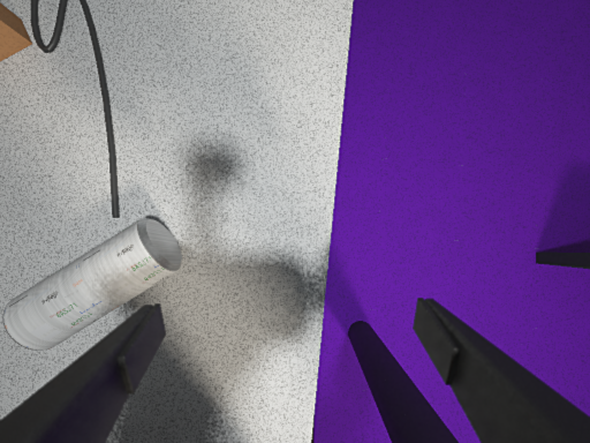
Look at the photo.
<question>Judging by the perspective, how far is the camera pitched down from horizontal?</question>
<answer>about 84 degrees</answer>
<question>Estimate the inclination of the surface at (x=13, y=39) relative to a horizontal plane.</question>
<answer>about 89 degrees</answer>
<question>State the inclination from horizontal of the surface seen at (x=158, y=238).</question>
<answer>about 90 degrees</answer>
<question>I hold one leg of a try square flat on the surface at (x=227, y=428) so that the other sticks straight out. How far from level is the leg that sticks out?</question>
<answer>about 90 degrees</answer>
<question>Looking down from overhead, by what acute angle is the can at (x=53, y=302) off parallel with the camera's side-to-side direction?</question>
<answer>about 32 degrees</answer>
